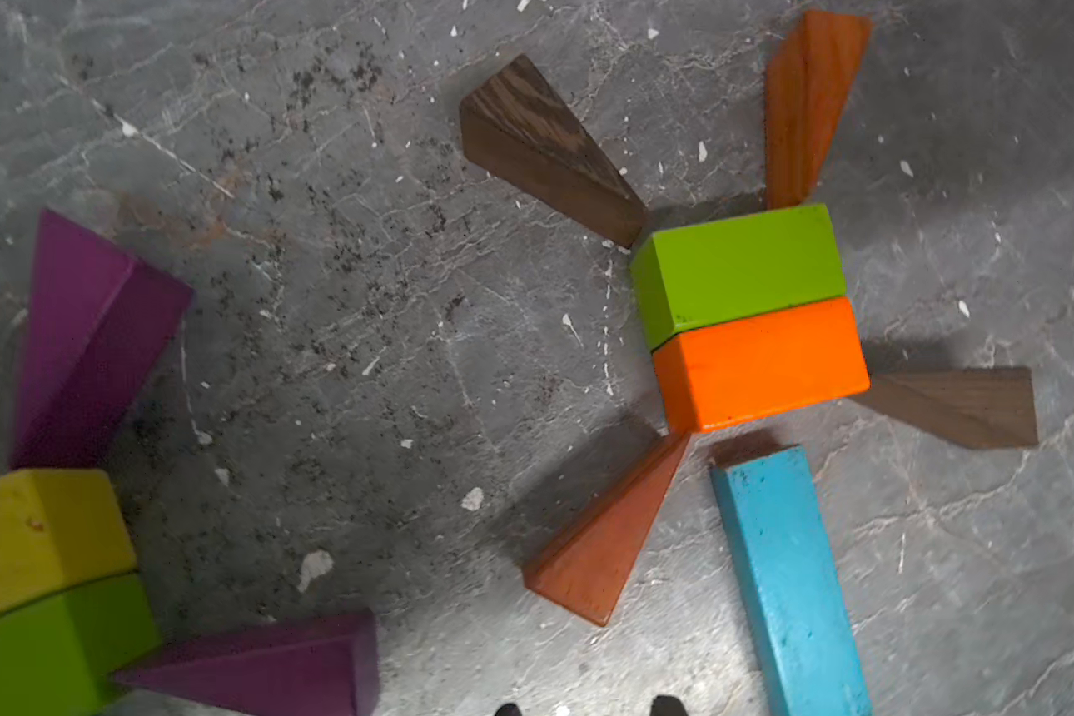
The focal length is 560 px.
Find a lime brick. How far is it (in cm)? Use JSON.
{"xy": [735, 268], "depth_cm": 17.4}
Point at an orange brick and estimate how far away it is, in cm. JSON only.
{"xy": [752, 369], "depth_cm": 17.3}
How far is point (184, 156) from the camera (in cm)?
17.7
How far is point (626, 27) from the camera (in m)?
0.206
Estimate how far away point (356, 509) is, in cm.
17.7
